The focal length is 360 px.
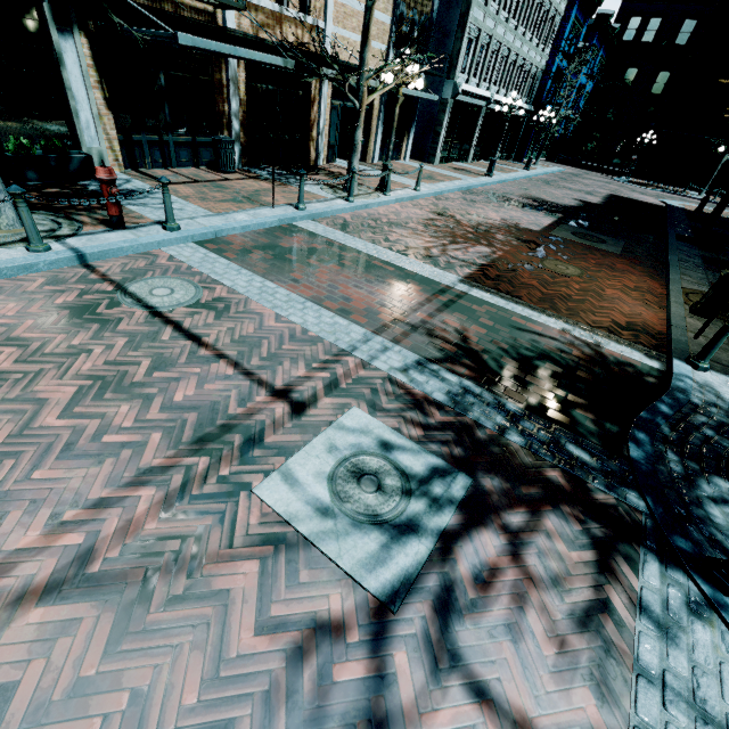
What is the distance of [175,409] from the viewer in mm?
3418

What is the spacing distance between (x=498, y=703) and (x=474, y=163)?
27.7 m

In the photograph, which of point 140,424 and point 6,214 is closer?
point 140,424

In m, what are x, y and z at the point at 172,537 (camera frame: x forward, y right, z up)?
(2.50, -1.31, -1.18)

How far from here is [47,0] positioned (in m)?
6.90

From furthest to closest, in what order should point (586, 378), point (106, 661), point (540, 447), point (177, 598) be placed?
point (586, 378) > point (540, 447) > point (177, 598) > point (106, 661)

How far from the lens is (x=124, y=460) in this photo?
291cm

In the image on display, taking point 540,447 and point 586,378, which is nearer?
point 540,447

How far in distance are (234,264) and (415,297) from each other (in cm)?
311

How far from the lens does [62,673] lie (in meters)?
1.88

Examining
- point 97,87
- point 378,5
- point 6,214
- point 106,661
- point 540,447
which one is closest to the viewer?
point 106,661

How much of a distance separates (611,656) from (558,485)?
1.30 meters

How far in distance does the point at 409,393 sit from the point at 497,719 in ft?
8.76

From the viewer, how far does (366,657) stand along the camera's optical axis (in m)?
2.12

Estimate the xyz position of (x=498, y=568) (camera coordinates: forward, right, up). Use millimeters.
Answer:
(2648, 972, -1486)

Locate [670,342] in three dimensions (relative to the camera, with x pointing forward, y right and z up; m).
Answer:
(5.98, 5.01, 0.36)

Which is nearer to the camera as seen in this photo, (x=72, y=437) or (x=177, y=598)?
(x=177, y=598)

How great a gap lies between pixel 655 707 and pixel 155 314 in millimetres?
5663

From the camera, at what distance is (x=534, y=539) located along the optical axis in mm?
2881

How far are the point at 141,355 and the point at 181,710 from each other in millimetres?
3177

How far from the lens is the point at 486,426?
12.6 feet

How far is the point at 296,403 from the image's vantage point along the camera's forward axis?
3713mm

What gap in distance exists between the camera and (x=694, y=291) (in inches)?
327
